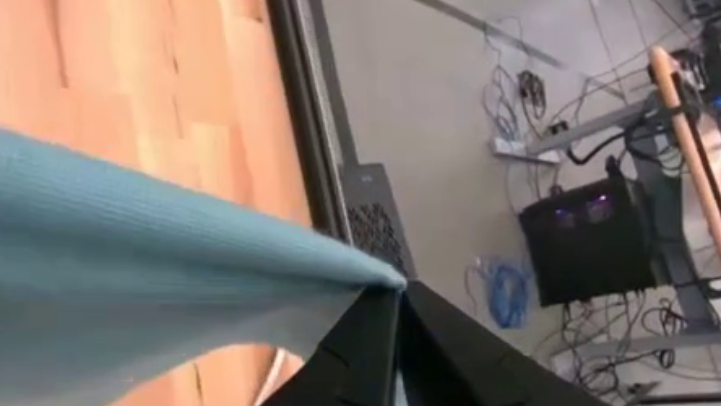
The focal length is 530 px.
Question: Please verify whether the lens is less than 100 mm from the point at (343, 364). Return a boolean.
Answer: True

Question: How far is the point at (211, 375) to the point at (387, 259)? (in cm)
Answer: 51.4 cm

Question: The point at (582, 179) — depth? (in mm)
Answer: 2991 mm

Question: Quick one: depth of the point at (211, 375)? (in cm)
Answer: 33.2 cm

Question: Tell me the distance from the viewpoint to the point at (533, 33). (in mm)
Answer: 3402 mm

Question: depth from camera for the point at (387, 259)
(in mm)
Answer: 826 mm

